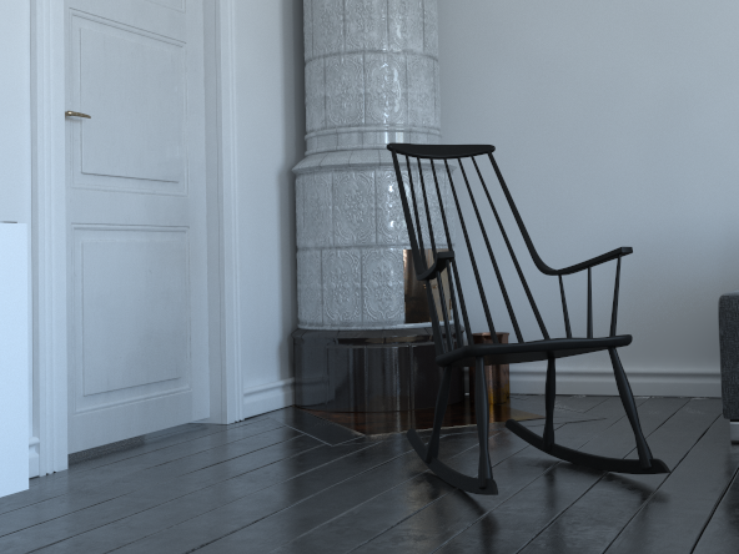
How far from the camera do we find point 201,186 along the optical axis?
438 cm

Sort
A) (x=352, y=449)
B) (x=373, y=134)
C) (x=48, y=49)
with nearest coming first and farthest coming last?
1. (x=48, y=49)
2. (x=352, y=449)
3. (x=373, y=134)

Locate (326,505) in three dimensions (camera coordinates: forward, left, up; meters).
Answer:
(2.87, 0.11, -0.58)

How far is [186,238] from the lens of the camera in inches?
169

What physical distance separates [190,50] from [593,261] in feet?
6.40

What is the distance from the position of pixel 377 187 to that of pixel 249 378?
944mm

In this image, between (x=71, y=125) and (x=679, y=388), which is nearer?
(x=71, y=125)

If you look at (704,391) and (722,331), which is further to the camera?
(704,391)

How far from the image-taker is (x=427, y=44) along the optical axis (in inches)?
186

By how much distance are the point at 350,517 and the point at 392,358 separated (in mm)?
1838

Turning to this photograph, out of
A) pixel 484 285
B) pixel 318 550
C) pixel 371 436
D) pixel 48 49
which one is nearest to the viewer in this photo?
pixel 318 550

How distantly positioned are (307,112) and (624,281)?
5.18 ft

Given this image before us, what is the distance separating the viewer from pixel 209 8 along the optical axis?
4.39 meters

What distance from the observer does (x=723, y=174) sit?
4.59m

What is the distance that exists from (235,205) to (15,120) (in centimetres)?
121

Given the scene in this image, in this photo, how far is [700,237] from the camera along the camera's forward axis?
464 cm

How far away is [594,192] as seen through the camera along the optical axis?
15.8ft

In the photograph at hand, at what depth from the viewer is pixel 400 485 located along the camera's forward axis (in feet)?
10.1

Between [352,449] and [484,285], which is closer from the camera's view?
[352,449]

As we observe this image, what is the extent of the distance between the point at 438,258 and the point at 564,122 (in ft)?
7.17

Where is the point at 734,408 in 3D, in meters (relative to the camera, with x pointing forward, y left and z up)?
(3.50, -1.17, -0.42)

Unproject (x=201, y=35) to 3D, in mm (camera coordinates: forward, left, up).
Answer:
(4384, 670, 965)

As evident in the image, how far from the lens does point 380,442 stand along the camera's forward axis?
3821mm
